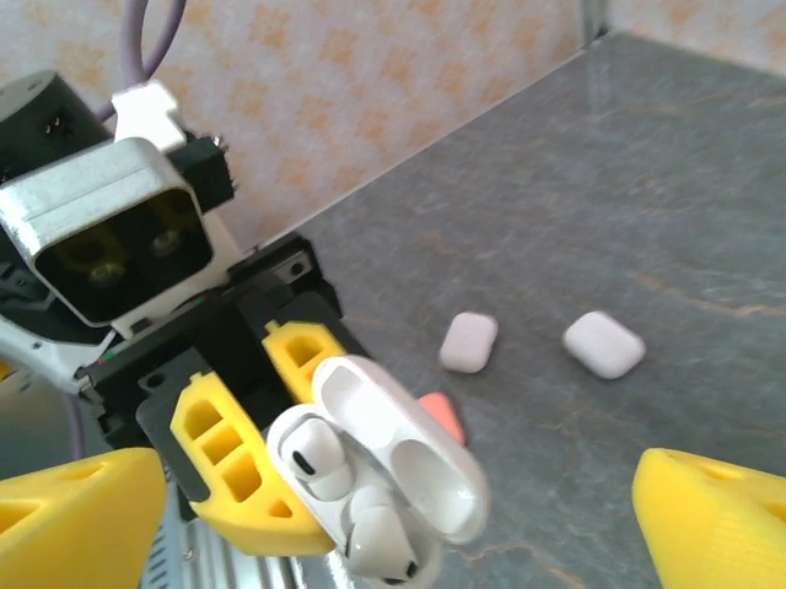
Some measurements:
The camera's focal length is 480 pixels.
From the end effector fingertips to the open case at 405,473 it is 34 mm.
